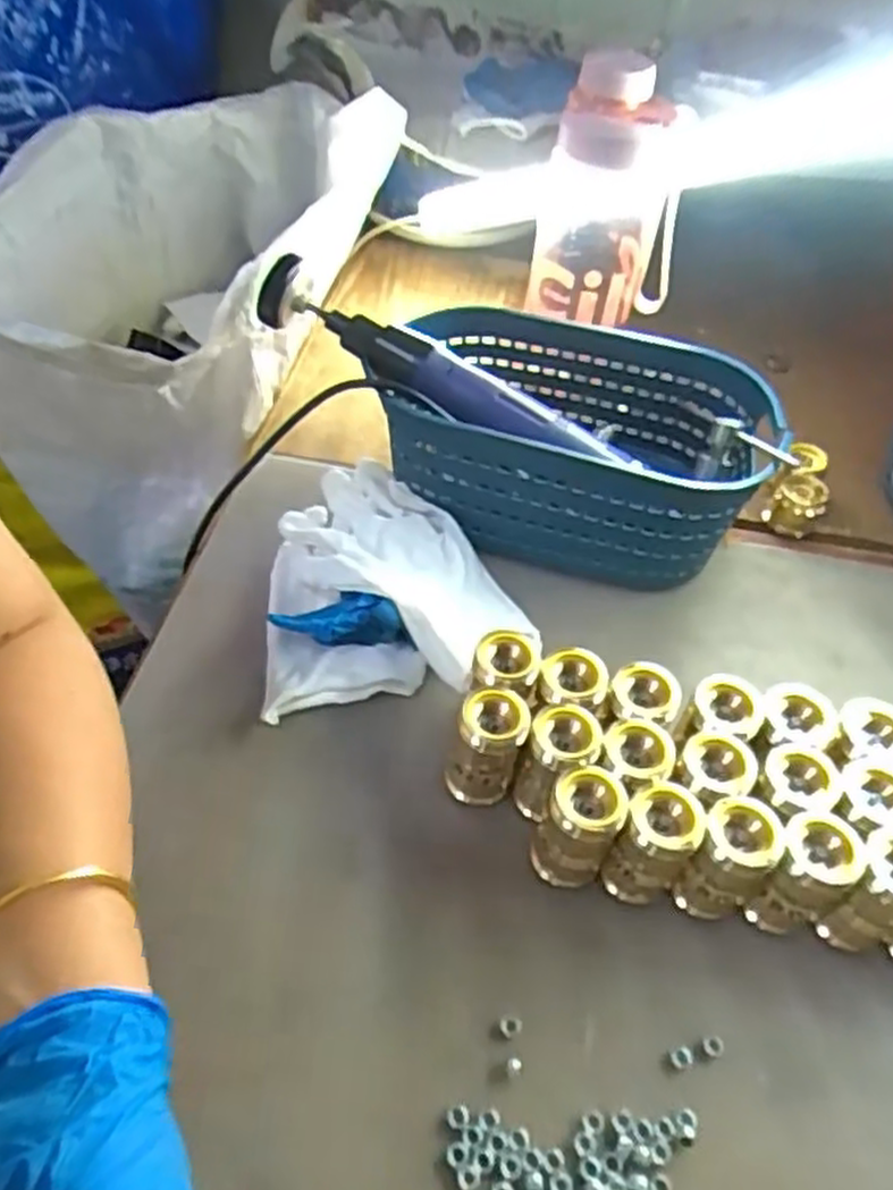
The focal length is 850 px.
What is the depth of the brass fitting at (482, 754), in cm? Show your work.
Opposite edges: (500, 688), (472, 806)
Physical size ≈ 5.8 cm
Size in the image = √((500 - 472)² + (806 - 688)²) = 121 px
Depth = focal length · physical size / size in the image = 850 · 5.8 / 121 = 40.7 cm
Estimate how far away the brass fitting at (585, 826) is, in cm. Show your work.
Opposite edges: (606, 770), (549, 885)
Physical size ≈ 5.8 cm
Size in the image = √((606 - 549)² + (885 - 770)²) = 128 px
Depth = focal length · physical size / size in the image = 850 · 5.8 / 128 = 38.5 cm
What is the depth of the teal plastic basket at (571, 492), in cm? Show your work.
Opposite edges: (381, 400), (757, 492)
Physical size ≈ 24.2 cm
Size in the image = √((757 - 381)² + (492 - 400)²) = 387 px
Depth = focal length · physical size / size in the image = 850 · 24.2 / 387 = 53.2 cm
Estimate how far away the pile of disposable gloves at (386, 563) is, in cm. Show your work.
Opposite edges: (265, 632), (538, 632)
Physical size ≈ 15.3 cm
Size in the image = 538 - 265 = 273 px
Depth = focal length · physical size / size in the image = 850 · 15.3 / 273 = 47.6 cm
